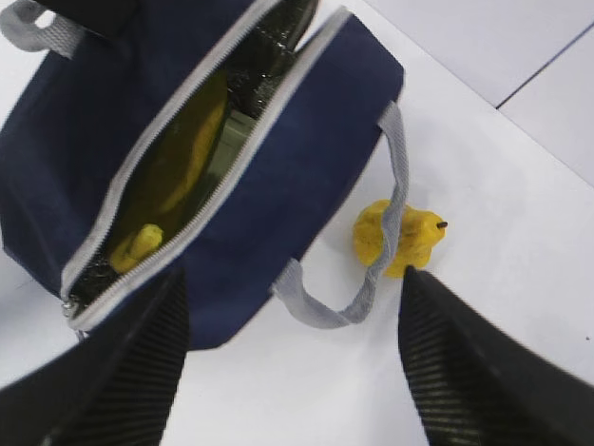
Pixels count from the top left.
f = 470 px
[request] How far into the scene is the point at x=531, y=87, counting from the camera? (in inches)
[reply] The camera is 20.1 inches from the point at x=531, y=87.
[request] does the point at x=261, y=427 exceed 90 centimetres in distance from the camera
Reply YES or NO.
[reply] NO.
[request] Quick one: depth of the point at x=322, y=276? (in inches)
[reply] Estimated at 17.1 inches.
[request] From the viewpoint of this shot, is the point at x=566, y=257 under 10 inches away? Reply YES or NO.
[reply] NO.
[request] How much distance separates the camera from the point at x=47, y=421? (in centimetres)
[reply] I'd say 6.3 centimetres.
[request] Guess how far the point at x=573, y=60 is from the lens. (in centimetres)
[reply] Looks like 46.3 centimetres.
